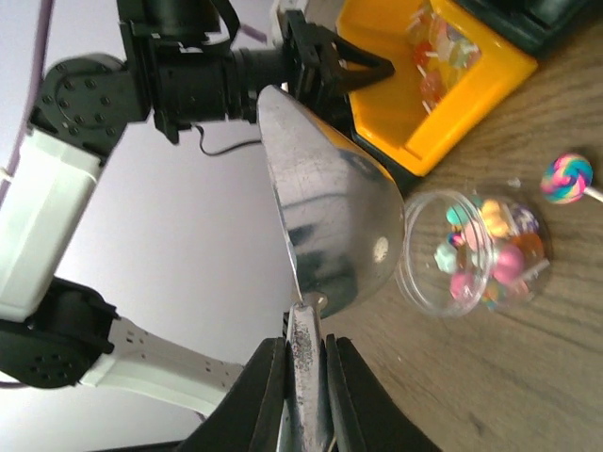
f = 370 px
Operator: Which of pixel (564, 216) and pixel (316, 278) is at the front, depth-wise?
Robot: Pixel (316, 278).
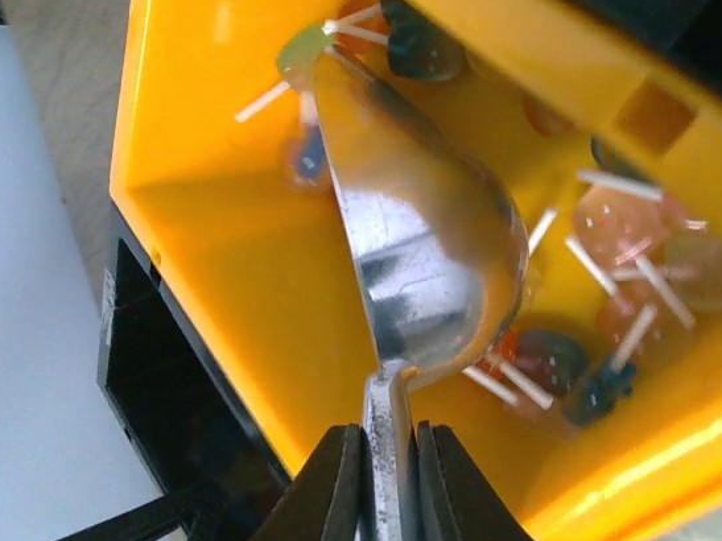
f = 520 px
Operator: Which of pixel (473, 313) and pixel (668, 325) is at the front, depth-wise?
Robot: Pixel (473, 313).
